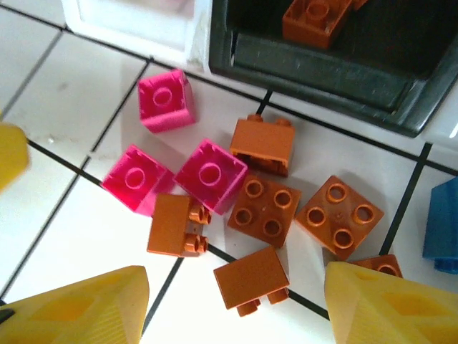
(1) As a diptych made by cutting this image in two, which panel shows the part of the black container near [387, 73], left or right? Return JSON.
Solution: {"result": "right"}
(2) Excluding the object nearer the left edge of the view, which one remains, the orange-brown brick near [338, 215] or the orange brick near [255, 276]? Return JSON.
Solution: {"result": "the orange-brown brick"}
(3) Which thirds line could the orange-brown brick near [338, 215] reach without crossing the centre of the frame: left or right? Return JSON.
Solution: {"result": "right"}
